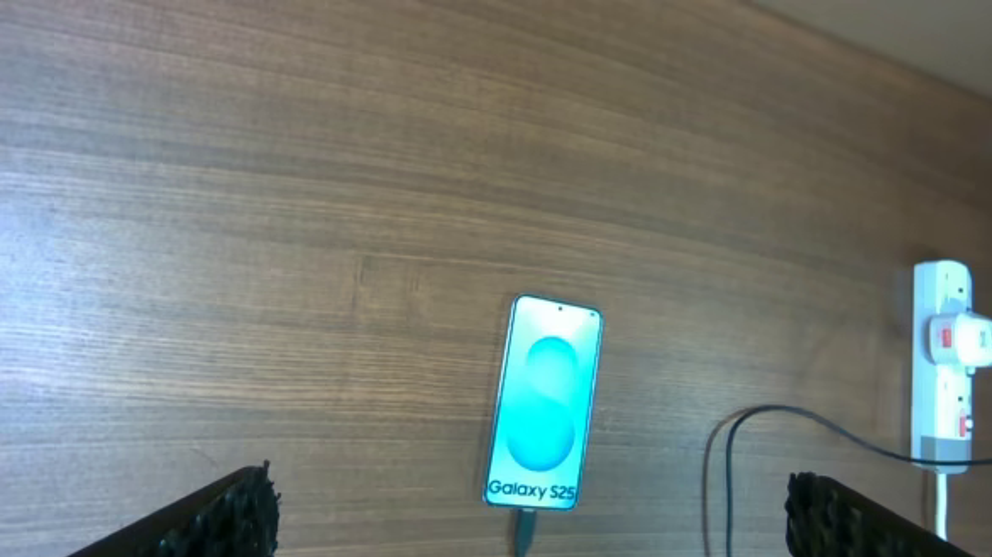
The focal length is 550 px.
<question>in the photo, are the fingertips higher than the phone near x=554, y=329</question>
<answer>no</answer>
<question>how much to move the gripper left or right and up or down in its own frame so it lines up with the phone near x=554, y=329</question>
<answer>right: 0.008 metres / down: 0.117 metres</answer>
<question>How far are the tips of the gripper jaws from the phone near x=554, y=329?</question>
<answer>0.302 metres</answer>
